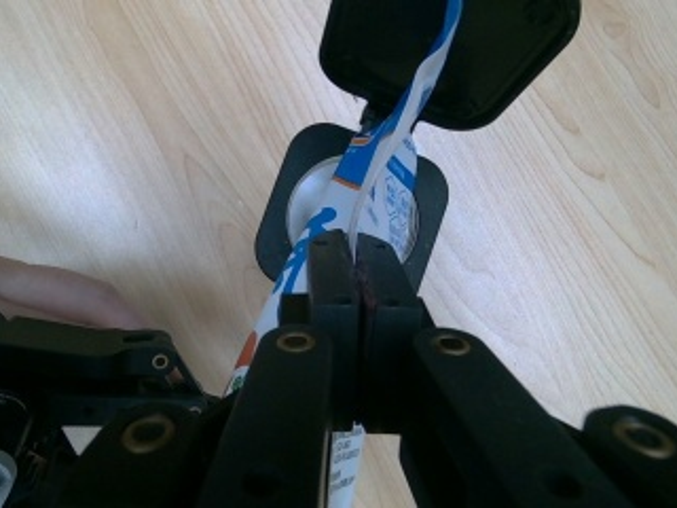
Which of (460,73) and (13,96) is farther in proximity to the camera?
(13,96)

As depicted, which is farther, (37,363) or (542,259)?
(542,259)

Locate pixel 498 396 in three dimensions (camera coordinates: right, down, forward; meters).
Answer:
(0.021, 0.019, 0.063)

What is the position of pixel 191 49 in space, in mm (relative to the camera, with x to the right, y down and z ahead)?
(-89, -123, 271)

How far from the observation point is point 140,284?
0.865 ft

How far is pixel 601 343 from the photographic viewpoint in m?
0.30

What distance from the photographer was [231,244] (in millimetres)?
271

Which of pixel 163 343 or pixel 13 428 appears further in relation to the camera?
pixel 163 343

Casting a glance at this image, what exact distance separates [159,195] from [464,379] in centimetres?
24.1

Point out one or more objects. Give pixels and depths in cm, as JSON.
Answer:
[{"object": "black container", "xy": [284, 216], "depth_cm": 19.4}]

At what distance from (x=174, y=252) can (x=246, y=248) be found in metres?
0.04

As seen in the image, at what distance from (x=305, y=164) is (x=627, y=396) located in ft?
0.84

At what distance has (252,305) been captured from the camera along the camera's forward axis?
10.69 inches

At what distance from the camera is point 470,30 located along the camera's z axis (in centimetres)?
15.3

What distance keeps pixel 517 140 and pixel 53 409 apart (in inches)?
11.13

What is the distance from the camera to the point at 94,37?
264 mm

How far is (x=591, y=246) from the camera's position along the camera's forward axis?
30.1 cm

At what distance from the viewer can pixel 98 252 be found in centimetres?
26.1
